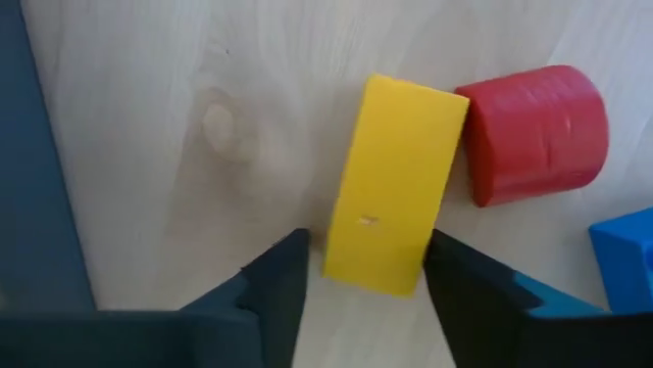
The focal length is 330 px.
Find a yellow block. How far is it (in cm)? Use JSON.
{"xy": [393, 183], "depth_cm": 9.3}
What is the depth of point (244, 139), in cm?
11.5
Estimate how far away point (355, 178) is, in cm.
9.4
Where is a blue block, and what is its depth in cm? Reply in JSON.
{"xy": [623, 250], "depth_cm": 10.4}
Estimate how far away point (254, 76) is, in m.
0.112
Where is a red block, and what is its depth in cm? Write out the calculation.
Location: (532, 133)
Edges: (523, 72), (547, 193)
Apparent size = sqrt((547 - 523)**2 + (193 - 72)**2) = 123 px
Actual size ~ 3.6 cm
Depth = focal length * actual size / apparent size = 330 * 3.6 / 123 = 9.7 cm
